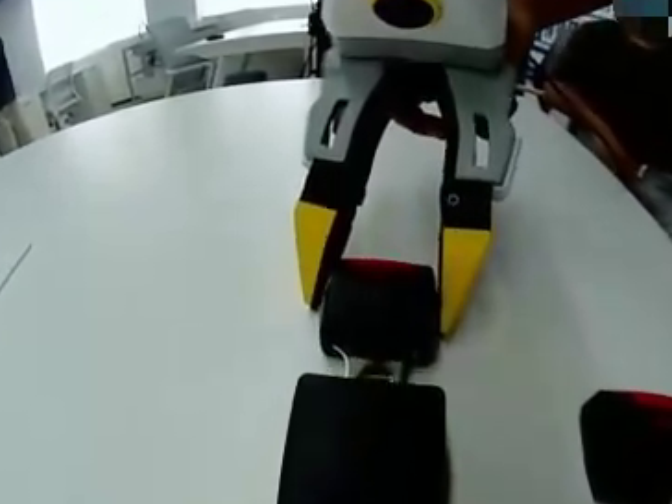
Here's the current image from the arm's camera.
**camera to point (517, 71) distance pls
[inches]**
approx. 6.5 in

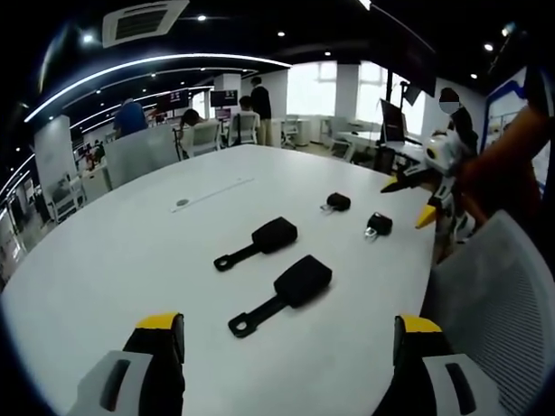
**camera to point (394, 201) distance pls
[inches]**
approx. 19.1 in

